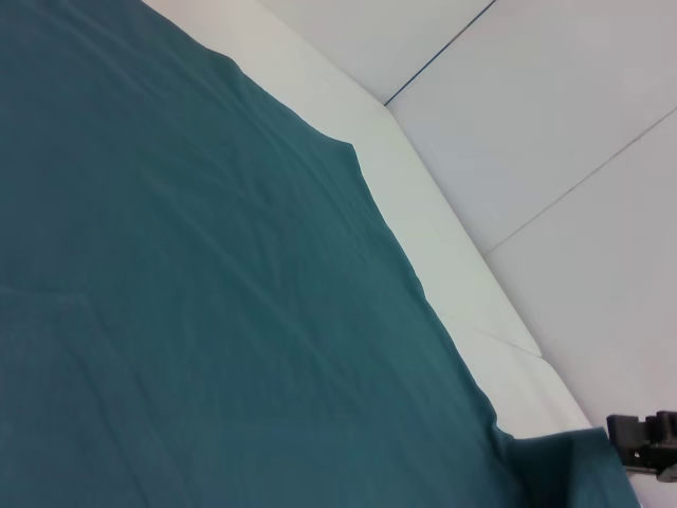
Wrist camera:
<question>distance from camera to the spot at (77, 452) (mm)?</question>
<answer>Around 250 mm.</answer>
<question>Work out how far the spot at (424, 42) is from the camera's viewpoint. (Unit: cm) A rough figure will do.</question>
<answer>Roughly 114 cm from the viewpoint.</answer>
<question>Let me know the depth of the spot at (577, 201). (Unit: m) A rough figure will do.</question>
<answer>It's roughly 0.96 m from the lens.</answer>
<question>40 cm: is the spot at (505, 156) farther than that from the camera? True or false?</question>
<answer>True</answer>
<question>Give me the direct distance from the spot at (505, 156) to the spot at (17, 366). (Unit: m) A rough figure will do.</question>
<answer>Just about 0.92 m.</answer>
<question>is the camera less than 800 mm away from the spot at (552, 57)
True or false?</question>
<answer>False</answer>
